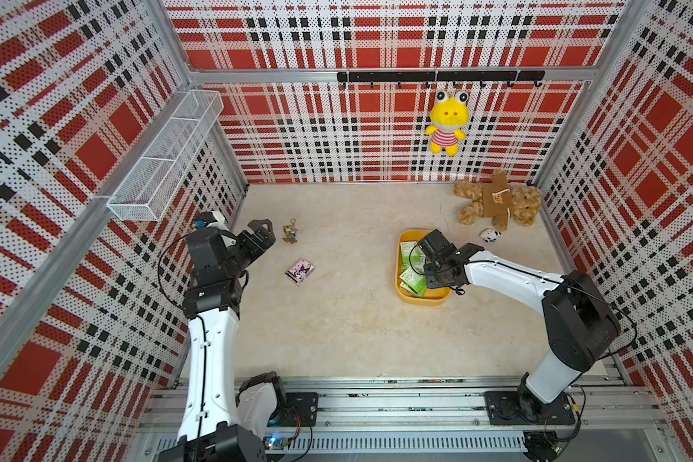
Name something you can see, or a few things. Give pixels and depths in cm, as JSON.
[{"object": "white wire mesh basket", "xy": [146, 190], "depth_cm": 70.5}, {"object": "pink tissue pack", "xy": [302, 269], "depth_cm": 97.2}, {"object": "small keychain charm", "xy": [291, 235], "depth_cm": 107.5}]
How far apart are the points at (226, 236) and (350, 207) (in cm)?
61.6
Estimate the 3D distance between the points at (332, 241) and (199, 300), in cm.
58.0
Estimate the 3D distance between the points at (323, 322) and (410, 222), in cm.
45.1
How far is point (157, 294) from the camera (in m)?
0.80
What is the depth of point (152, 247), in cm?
78.5
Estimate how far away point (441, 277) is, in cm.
74.7
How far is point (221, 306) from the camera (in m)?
0.51
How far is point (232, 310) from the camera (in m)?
0.52
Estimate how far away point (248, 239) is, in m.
0.67
